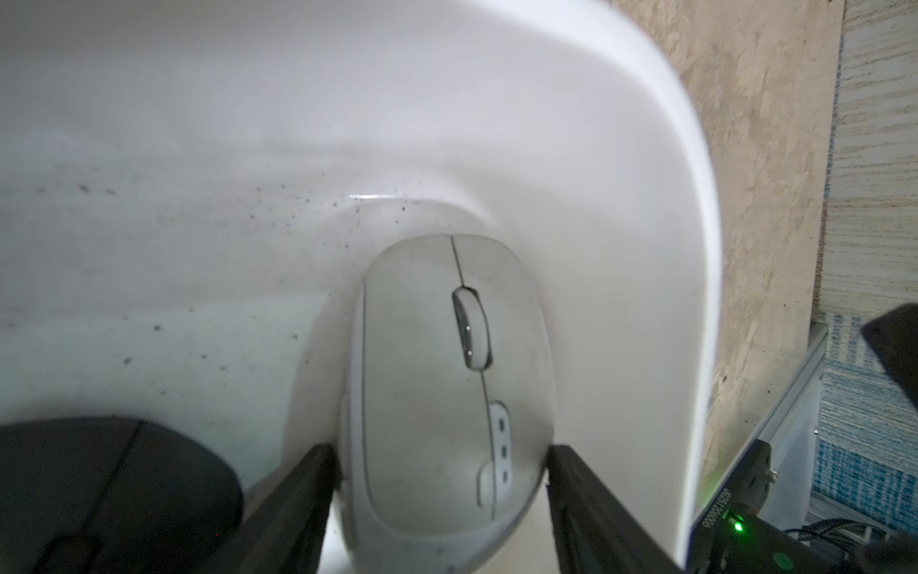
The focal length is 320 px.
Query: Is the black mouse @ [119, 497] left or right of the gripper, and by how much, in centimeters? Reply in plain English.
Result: The side-to-side move that centers the gripper on the black mouse @ [119, 497] is 7.0 centimeters left.
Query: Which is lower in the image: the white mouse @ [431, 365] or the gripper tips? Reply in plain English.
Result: The gripper tips are lower in the image.
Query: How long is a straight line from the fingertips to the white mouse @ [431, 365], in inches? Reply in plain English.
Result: The separation between the fingertips and the white mouse @ [431, 365] measures 1.3 inches.
